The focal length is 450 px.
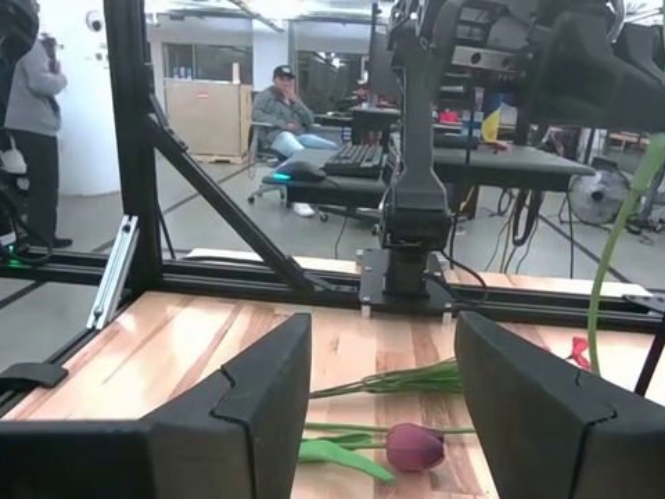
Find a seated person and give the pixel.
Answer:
[279,112]

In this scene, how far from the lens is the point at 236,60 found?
4.71 metres

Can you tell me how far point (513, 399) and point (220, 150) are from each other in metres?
5.34

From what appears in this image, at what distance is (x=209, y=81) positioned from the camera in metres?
4.80

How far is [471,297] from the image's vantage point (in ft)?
2.07

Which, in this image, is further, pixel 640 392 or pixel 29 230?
pixel 29 230

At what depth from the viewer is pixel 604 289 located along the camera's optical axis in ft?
2.32

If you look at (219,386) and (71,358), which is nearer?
(219,386)

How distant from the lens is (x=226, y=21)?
455.9 centimetres

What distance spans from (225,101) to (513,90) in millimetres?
5027

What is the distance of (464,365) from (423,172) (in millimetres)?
482

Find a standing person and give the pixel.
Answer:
[32, 96]

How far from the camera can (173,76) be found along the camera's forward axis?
4.84 m

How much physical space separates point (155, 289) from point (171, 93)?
15.914 ft

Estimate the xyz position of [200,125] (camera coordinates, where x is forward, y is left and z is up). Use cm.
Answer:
(500.2, 145.8, 136.9)

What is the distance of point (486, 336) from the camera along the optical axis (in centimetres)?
9.0

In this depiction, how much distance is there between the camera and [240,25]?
4565 mm

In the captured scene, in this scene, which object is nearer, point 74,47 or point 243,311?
point 243,311

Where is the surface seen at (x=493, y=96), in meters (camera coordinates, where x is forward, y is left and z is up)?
(0.277, -0.100, 0.095)
